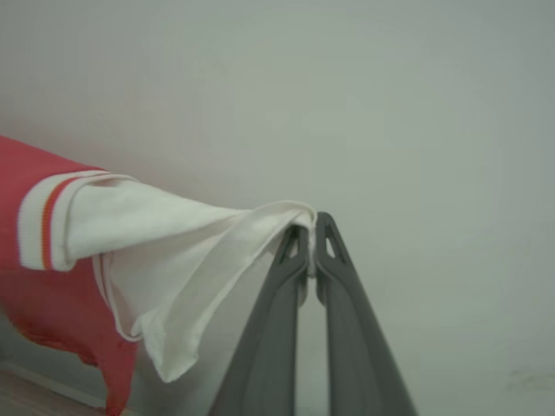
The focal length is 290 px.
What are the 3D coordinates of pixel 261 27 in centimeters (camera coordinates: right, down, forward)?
(-1.1, -12.1, 18.8)

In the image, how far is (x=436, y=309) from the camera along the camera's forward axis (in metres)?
0.275

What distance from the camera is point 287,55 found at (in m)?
0.194

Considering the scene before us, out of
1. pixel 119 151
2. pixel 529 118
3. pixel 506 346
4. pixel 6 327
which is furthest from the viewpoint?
pixel 6 327

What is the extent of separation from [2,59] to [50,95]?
4.4 cm

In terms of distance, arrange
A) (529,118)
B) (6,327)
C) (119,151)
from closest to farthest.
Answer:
(529,118), (119,151), (6,327)

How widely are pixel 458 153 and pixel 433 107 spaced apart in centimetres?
4.3

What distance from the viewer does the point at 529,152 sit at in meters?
0.195

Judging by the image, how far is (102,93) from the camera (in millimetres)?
226

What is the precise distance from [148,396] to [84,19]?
405mm

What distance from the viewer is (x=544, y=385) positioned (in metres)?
0.307

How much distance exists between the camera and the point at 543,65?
0.168 meters

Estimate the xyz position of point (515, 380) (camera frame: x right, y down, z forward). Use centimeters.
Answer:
(29.3, 21.4, 30.8)

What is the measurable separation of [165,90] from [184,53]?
0.102 feet

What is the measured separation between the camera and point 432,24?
0.171 m

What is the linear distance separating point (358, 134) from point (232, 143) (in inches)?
3.89

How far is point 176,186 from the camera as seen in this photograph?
0.254m

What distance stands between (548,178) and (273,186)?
0.225 m

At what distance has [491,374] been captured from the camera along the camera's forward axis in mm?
307

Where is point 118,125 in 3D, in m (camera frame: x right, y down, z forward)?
(-0.126, -0.066, 0.236)

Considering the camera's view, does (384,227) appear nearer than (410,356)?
Yes

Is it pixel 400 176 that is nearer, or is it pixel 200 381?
pixel 400 176

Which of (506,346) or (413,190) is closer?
(413,190)
